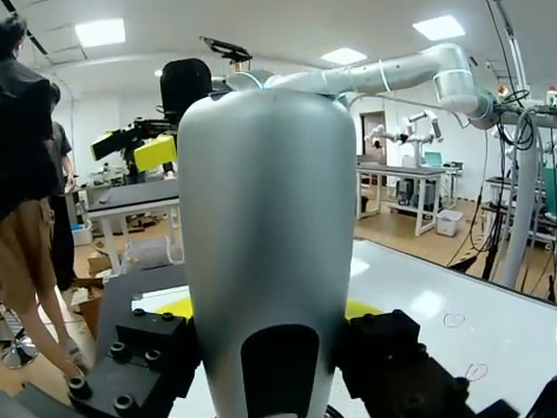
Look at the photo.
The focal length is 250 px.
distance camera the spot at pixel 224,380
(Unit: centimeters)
Looks like 8.0 centimeters.

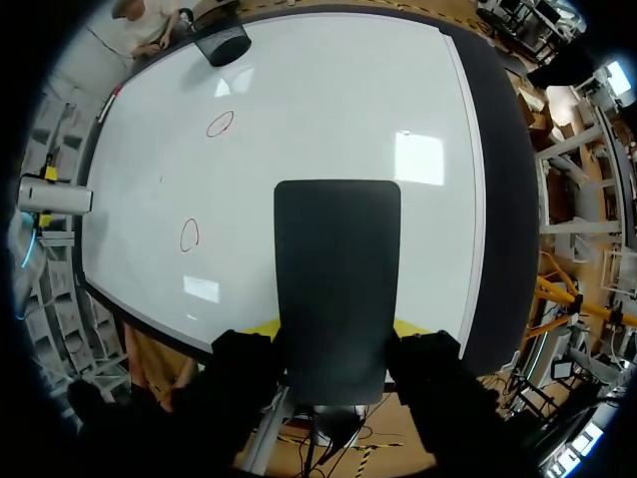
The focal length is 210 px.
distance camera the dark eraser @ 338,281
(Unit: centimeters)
Looks like 8.3 centimeters.

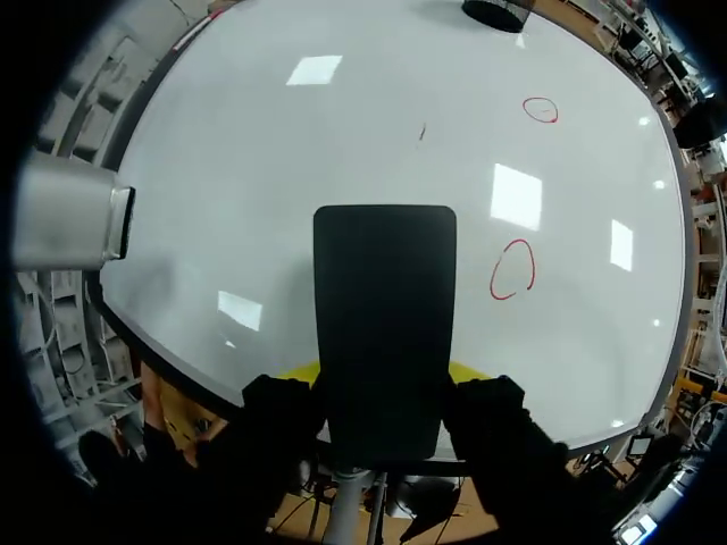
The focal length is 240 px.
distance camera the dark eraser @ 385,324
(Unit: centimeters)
Looks like 8.2 centimeters.

